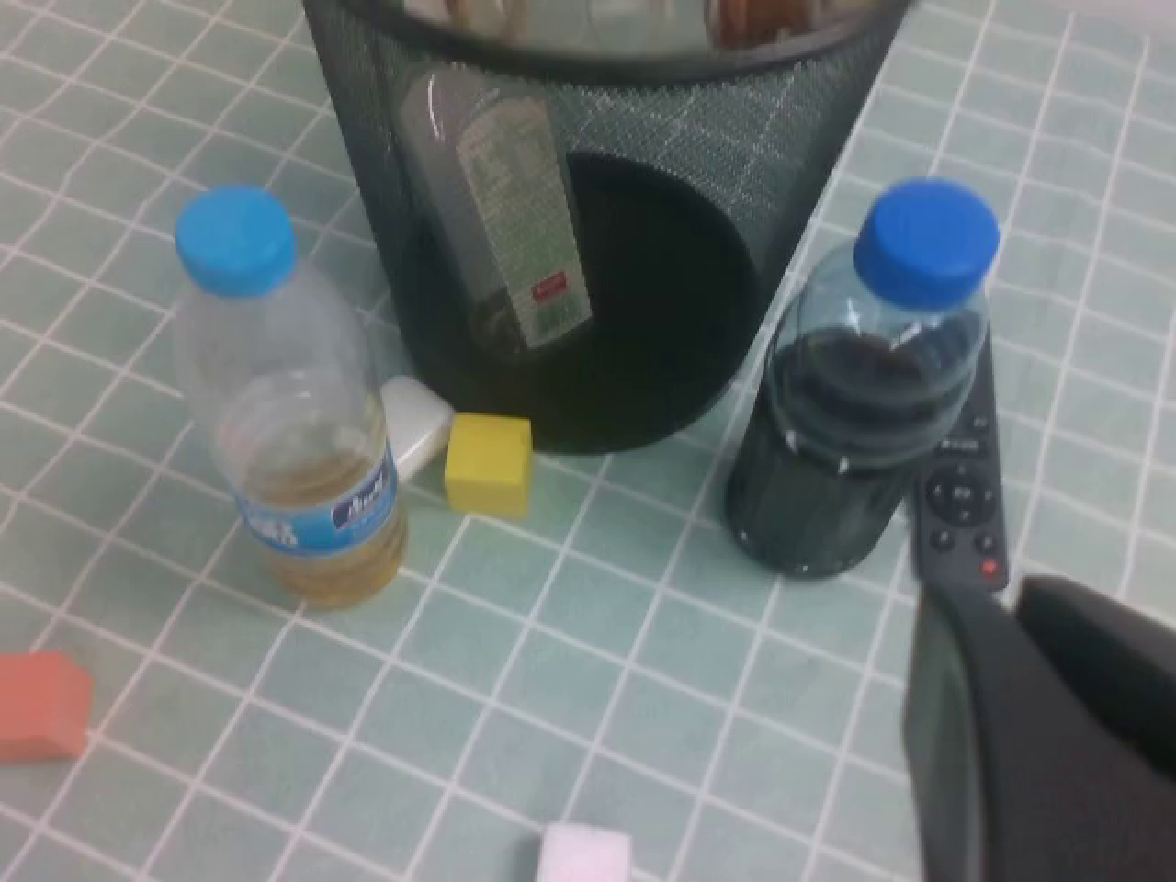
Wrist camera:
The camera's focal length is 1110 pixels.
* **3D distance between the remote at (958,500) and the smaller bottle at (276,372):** 353mm
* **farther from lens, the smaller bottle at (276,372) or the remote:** the remote
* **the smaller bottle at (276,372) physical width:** 65mm
